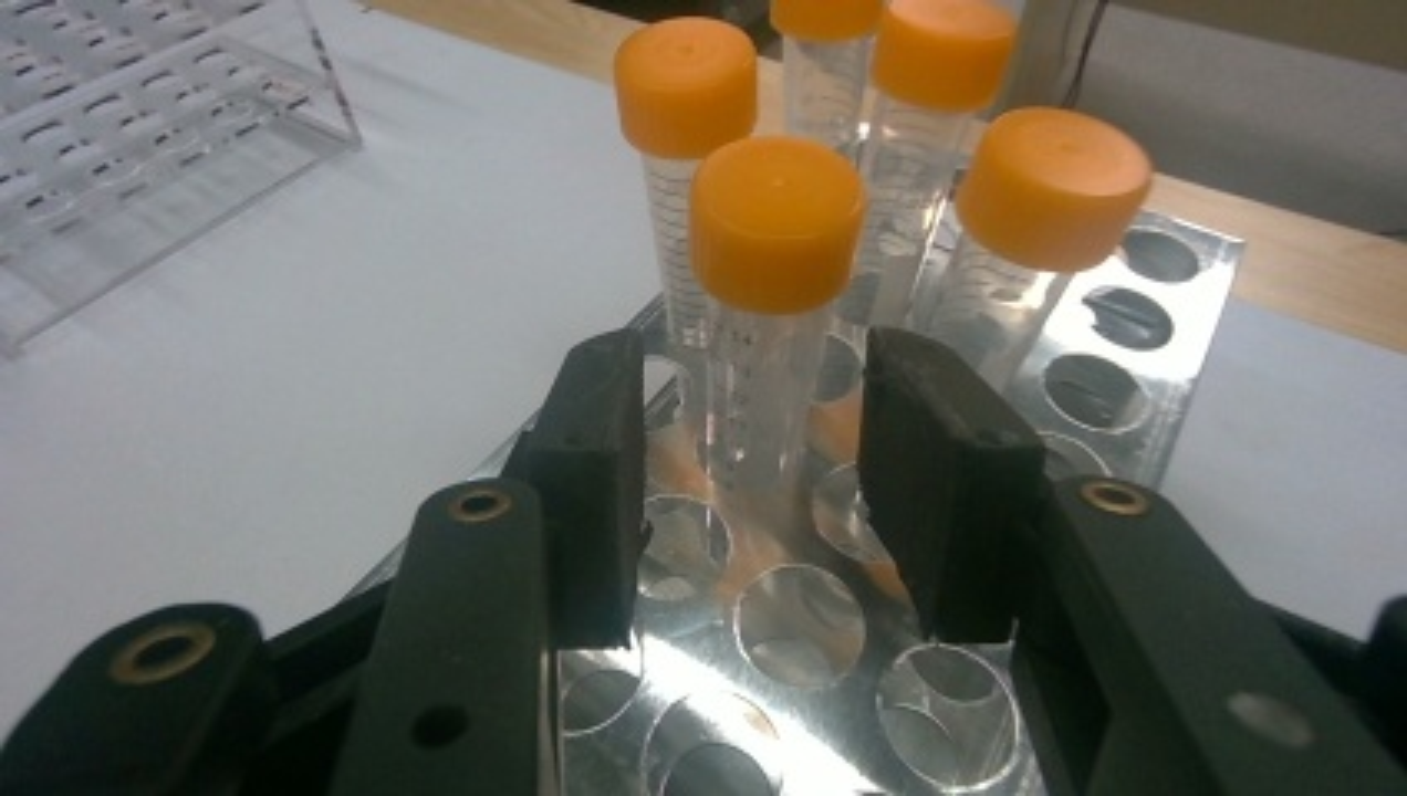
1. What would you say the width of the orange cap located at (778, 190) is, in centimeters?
1.9 cm.
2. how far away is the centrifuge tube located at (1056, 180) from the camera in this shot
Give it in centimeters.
8.5 cm.
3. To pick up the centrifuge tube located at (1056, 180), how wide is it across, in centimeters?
1.8 cm.
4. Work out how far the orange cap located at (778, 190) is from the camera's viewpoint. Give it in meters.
0.081 m.
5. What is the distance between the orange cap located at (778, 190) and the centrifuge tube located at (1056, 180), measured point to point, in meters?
0.034 m.
